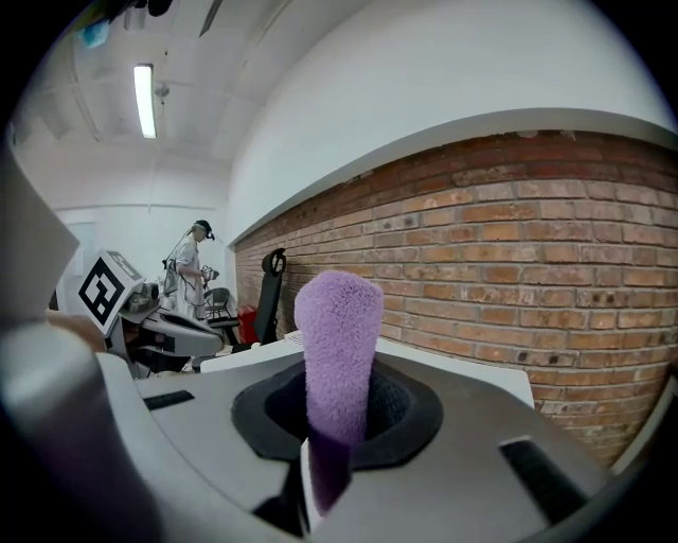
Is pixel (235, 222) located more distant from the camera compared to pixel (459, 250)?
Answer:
Yes.
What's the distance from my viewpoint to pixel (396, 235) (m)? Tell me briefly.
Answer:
Measured from the camera, pixel (396, 235) is 0.563 meters away.
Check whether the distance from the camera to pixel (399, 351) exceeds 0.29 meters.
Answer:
Yes.
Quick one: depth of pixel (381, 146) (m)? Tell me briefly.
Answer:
From where the picture was taken, pixel (381, 146) is about 0.428 meters away.
